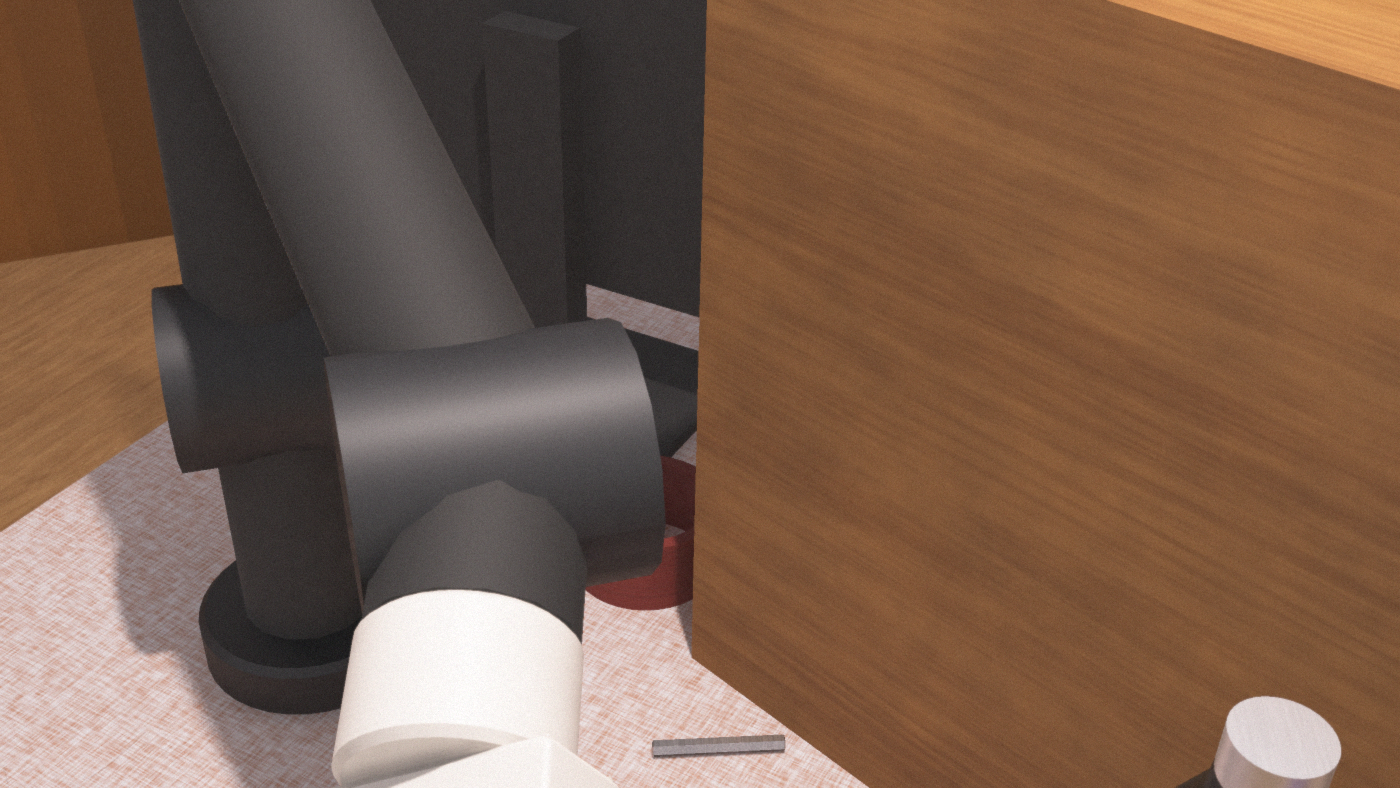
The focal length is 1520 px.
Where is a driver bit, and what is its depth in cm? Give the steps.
Location: (718, 745)
Edge pixels: (652, 748), (784, 742)
Size in the image = sqrt((784 - 652)**2 + (748 - 742)**2) = 132 px
Actual size ~ 7.1 cm
Depth = focal length * actual size / size in the image = 1520 * 7.1 / 132 = 81.8 cm
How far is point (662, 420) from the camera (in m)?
1.054
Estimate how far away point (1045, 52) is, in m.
0.543
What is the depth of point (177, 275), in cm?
300.4
